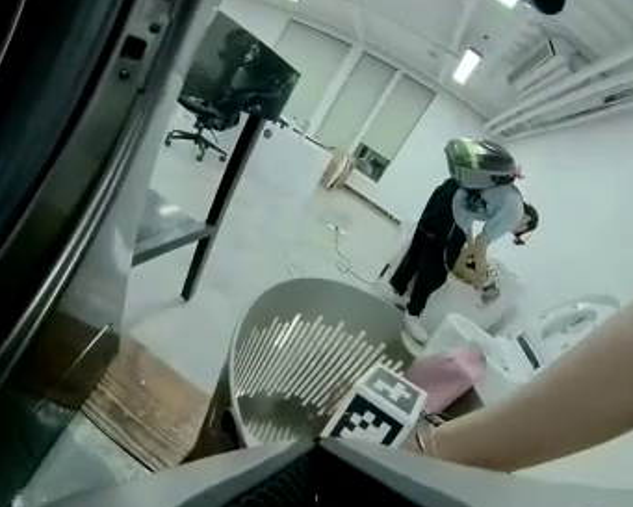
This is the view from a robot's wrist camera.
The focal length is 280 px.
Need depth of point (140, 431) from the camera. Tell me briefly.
It's roughly 32.6 centimetres from the lens.

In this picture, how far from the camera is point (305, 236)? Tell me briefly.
Somewhere near 225.7 centimetres.

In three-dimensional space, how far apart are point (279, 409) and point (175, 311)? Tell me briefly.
Best guess: 66.5 centimetres.

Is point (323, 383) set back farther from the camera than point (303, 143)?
No.

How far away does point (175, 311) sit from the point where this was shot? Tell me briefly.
The depth is 94.4 centimetres.

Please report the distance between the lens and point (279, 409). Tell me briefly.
Around 46.0 centimetres.

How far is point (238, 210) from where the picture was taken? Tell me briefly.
Its depth is about 202.7 centimetres.

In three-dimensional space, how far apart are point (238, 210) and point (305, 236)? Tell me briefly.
Looks like 55.9 centimetres.

